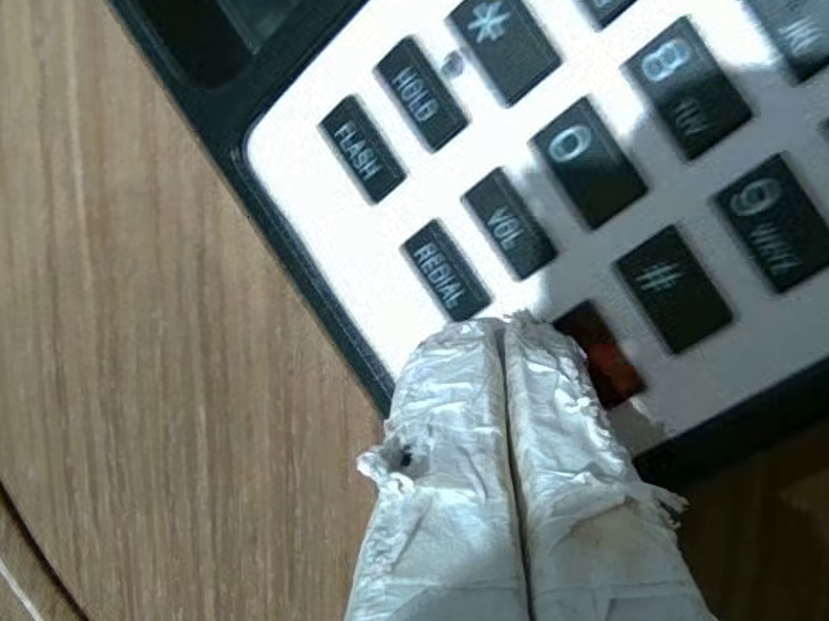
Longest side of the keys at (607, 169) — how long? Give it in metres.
0.014 metres
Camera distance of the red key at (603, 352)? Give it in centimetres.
11.6 centimetres
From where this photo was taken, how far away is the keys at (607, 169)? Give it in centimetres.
10.9 centimetres
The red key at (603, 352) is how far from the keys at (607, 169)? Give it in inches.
0.9 inches
